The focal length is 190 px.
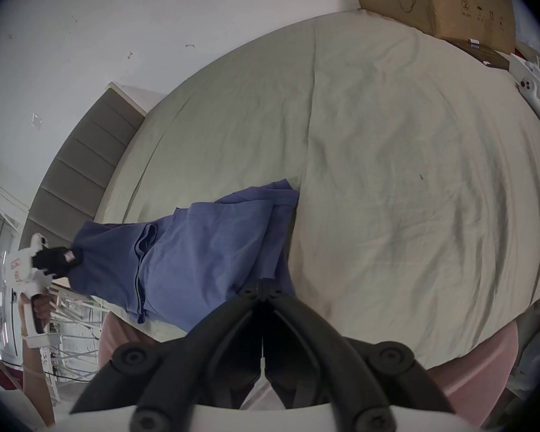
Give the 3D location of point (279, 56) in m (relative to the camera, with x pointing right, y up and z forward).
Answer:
(0.035, 0.451, 0.397)

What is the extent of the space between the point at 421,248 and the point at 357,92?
0.238 metres

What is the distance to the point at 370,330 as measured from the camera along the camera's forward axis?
0.124 meters

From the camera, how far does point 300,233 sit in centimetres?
18.7

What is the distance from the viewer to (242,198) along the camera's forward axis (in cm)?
21.8

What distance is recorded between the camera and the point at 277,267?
180 millimetres

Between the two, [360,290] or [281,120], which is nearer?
[360,290]

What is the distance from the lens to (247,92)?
362 millimetres

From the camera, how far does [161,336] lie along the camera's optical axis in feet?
0.678

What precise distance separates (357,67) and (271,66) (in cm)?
24.1

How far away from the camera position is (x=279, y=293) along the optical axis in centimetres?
9.0

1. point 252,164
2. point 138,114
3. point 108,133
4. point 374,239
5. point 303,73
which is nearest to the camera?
point 374,239

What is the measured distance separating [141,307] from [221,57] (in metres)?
1.087

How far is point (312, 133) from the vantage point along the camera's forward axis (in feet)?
0.751

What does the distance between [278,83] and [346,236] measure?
337mm

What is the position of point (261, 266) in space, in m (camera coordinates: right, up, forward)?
(-0.009, -0.053, 0.189)

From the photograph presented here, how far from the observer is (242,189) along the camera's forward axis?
0.243m

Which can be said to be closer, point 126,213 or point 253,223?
point 253,223

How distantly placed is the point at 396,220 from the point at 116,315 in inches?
20.77

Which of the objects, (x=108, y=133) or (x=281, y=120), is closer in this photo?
(x=281, y=120)

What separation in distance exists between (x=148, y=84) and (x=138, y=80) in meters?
0.085

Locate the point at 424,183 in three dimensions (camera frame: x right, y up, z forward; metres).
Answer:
(0.157, 0.030, 0.145)

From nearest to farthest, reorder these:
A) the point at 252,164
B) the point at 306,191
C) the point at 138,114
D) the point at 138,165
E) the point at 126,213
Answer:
the point at 306,191 < the point at 252,164 < the point at 126,213 < the point at 138,165 < the point at 138,114
